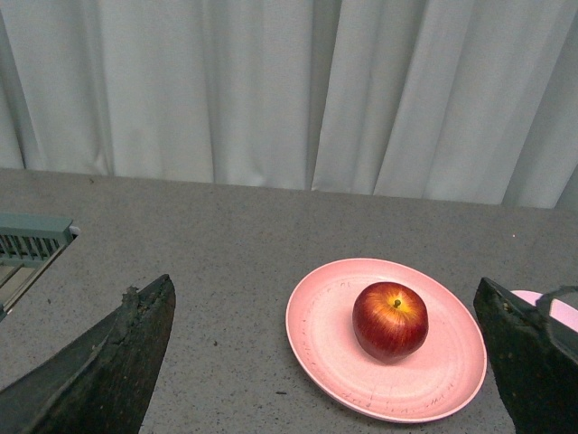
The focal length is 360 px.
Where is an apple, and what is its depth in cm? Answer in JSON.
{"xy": [390, 314], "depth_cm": 36.9}
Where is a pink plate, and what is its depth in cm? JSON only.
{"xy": [436, 380], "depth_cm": 38.3}
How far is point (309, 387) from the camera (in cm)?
37.5
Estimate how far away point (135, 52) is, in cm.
60.3
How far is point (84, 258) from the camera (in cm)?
52.9
